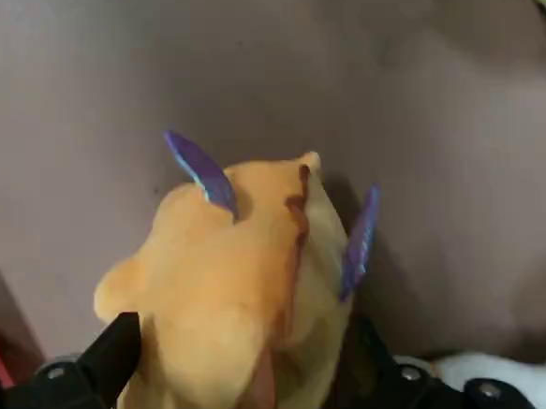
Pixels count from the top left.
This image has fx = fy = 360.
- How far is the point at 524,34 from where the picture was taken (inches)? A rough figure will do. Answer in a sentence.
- From the lens, the point at 524,34 is about 12 inches away.
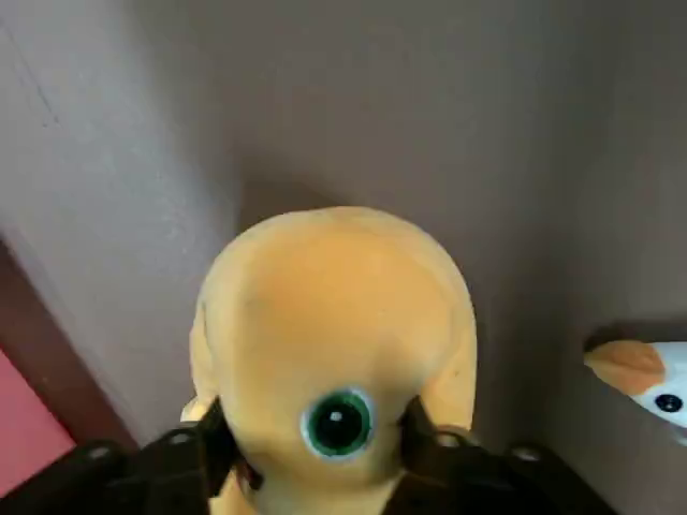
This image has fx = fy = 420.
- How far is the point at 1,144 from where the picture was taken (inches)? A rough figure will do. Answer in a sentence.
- From the lens, the point at 1,144 is about 7 inches away.
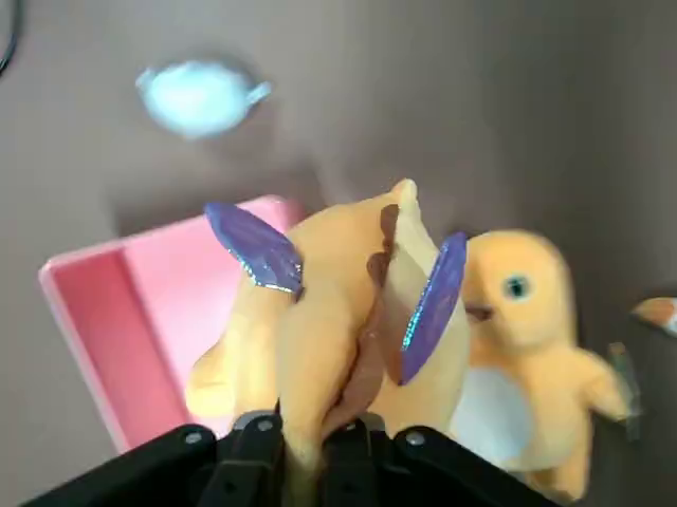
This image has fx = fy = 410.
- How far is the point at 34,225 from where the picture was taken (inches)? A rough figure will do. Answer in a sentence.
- From the lens, the point at 34,225 is about 19 inches away.
